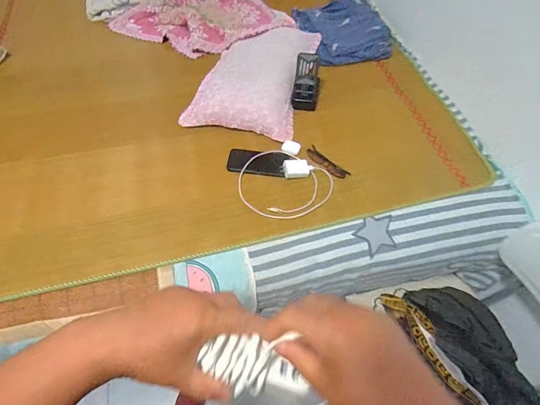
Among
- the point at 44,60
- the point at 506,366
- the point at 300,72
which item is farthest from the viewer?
the point at 44,60

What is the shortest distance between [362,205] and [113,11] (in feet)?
3.895

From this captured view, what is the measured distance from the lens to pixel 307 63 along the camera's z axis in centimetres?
104.1

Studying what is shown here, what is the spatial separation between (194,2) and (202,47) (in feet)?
0.786

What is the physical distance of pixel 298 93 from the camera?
1063 millimetres

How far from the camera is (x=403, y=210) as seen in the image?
865 millimetres

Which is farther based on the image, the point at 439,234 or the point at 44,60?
the point at 44,60

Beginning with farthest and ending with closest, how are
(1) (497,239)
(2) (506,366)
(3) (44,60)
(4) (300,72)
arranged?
(3) (44,60), (4) (300,72), (1) (497,239), (2) (506,366)

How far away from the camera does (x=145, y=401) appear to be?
3.954 ft

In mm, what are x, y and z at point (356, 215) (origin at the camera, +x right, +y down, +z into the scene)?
(208, 32, 862)

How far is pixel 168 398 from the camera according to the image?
48.27 inches

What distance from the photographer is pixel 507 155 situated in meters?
1.015

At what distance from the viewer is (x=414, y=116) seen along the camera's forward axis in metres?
1.054

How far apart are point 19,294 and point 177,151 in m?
0.499

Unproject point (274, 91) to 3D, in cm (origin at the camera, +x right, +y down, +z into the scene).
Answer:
(1.3, -33.0, 104.7)

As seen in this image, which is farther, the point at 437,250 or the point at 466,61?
the point at 466,61

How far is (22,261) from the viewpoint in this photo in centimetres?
75.1

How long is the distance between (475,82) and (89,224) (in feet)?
3.732

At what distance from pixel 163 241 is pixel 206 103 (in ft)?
1.401

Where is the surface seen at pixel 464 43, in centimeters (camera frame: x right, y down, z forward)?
(60.2, -49.4, 111.9)

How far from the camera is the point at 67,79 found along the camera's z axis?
3.943ft

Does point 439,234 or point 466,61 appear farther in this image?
point 466,61

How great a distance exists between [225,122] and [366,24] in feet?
2.230
